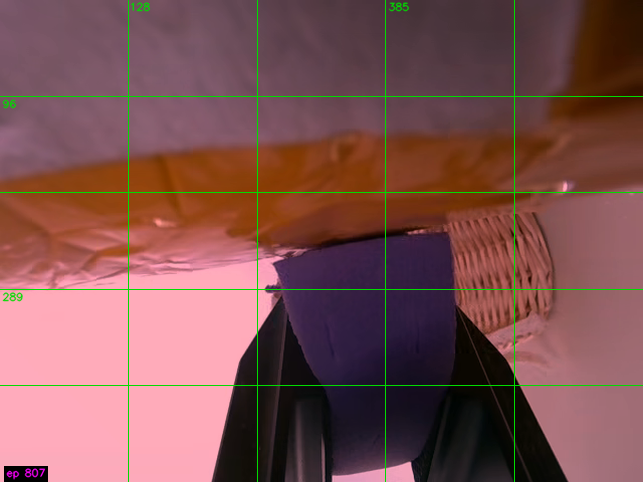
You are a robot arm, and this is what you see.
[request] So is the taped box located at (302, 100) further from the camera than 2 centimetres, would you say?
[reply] Yes
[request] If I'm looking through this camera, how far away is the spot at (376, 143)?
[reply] 5.0 centimetres
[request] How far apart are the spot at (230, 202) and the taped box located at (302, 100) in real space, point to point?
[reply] 1.8 centimetres
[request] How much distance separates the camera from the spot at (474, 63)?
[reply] 4.5 centimetres
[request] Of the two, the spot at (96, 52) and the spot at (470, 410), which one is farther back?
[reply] The spot at (470, 410)
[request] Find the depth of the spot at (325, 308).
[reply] 6.0 centimetres
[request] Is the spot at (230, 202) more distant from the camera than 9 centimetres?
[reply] No
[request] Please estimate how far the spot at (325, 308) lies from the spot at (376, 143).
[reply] 2.6 centimetres
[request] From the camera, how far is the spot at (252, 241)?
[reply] 6.2 centimetres
